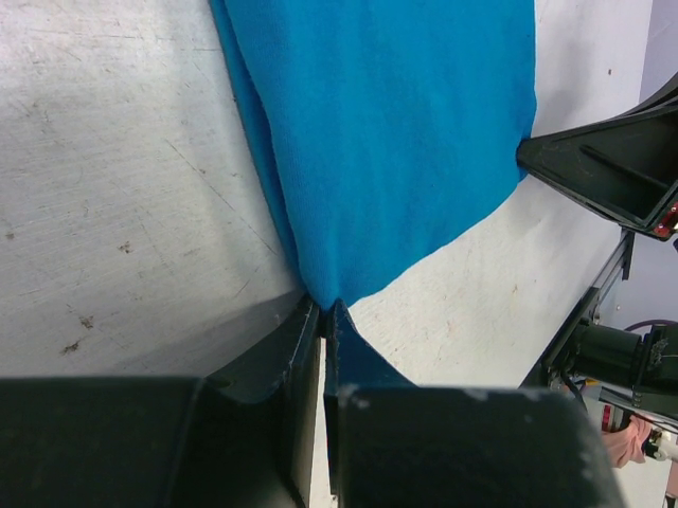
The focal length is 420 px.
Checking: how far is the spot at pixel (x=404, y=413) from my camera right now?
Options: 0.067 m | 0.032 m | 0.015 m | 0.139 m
0.032 m
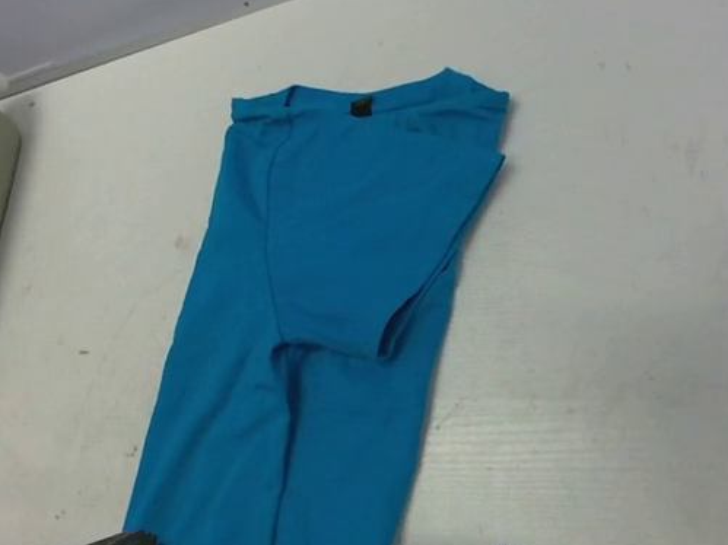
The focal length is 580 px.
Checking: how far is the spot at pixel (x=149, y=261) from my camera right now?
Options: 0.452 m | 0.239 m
0.452 m
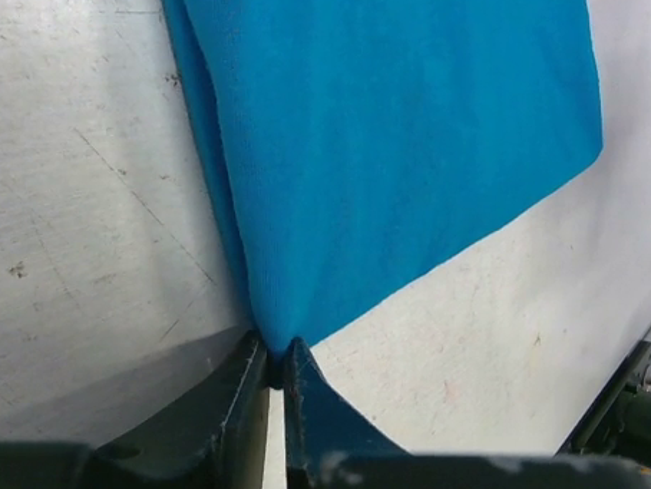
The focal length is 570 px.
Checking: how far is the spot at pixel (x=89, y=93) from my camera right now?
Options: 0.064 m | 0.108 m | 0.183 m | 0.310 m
0.108 m
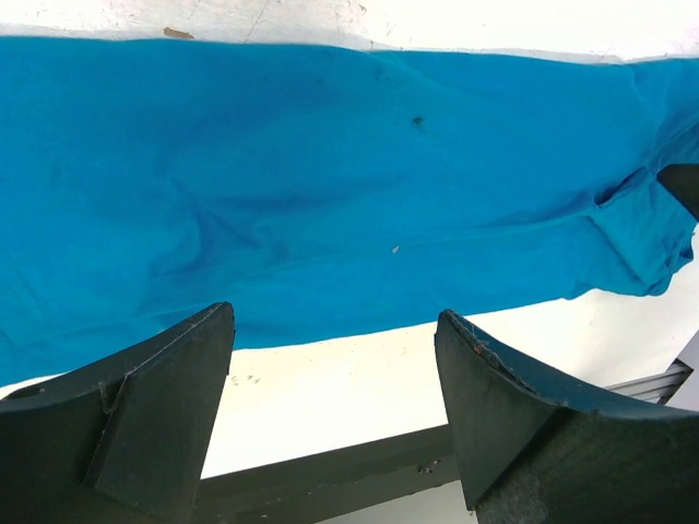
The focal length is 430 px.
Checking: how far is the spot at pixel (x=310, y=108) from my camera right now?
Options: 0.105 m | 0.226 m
0.226 m
